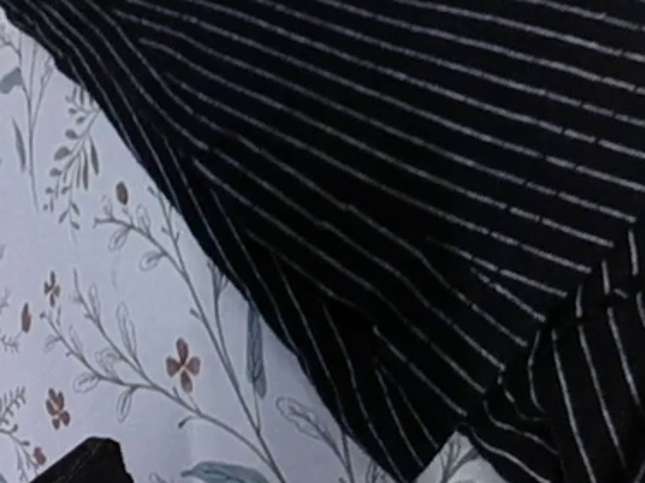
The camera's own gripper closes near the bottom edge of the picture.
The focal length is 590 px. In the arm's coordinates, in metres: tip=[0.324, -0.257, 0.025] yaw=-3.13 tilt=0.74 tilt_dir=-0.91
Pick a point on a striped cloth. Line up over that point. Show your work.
Striped cloth: pixel (515, 157)
Spot straight below the gripper: (422, 442)
Offset right in the picture ≈ 0.021 m
Offset up in the picture ≈ 0.058 m
Picture right, in the arm's axes = (cos(yaw), sin(yaw)) = (cos(-3.13), sin(-3.13)) = (-1.000, -0.012)
Picture up, in the arm's axes = (-sin(yaw), cos(yaw)) = (0.012, -1.000)
Move = offset right × picture right + offset up × picture up = 0.021 × (-1.000, -0.012) + 0.058 × (0.012, -1.000) = (-0.020, -0.058) m
Goal = tip + move = (0.324, -0.257) + (-0.020, -0.058) = (0.304, -0.315) m
Distance to move = √((-0.020)² + (-0.058)²) = 0.061 m
Lined up to begin with (within 0.02 m)? 0.061 ≥ 0.02, so no
